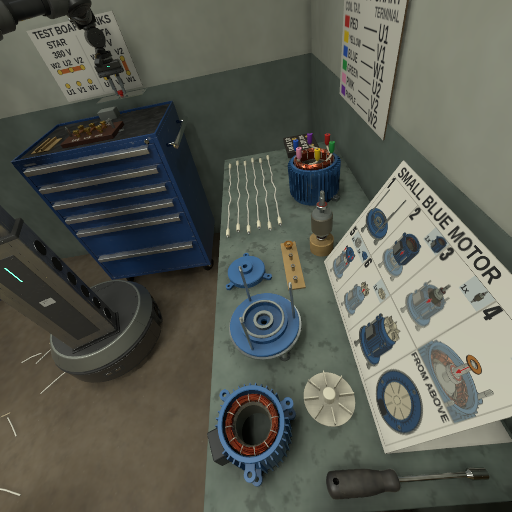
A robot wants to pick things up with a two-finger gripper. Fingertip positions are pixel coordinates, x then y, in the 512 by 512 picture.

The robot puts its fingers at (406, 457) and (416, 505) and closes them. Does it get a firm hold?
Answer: No

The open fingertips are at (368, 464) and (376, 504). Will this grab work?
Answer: Yes

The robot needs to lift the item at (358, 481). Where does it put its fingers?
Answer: [[385, 458], [389, 506]]

